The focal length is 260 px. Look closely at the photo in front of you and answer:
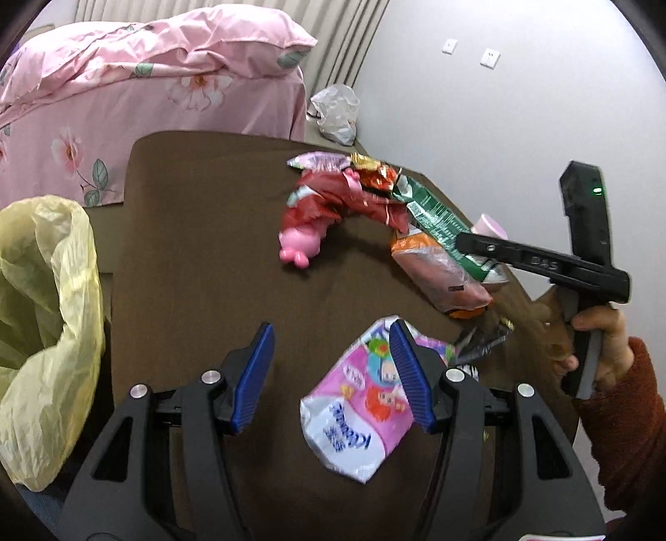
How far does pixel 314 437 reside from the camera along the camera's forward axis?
10.5cm

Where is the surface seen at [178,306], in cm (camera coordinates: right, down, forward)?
(-9.2, 2.5, 13.5)

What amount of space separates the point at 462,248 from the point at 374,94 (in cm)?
179.5

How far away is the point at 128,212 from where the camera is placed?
6.35 inches

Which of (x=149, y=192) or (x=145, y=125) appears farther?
(x=145, y=125)

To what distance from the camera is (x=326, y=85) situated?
1.78 m

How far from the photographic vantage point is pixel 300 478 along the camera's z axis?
0.10m

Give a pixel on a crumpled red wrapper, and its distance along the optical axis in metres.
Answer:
(333, 196), 0.197 metres

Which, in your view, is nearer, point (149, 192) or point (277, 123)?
point (149, 192)

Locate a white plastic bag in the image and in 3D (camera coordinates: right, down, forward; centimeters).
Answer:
[335,110], at (4.0, -107.8, 154.4)

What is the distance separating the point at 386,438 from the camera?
113 mm

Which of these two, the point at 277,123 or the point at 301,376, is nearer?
the point at 301,376

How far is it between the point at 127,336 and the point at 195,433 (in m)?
0.10

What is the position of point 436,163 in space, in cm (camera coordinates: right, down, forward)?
(48.8, -47.3, 103.8)

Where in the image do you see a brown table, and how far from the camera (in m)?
(200,233), 0.178 m

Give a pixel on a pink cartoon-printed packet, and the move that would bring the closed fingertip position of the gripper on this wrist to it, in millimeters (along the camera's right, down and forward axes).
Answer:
(358,416), offset (16, 47, -10)

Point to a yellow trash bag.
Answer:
[42,291]

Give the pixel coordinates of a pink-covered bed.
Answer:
(146, 75)

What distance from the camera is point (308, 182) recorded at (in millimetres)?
196

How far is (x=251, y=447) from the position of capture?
9.9 cm

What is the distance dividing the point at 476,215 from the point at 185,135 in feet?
3.09

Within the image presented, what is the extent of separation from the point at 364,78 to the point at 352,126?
0.49 metres

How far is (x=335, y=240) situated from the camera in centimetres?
23.2
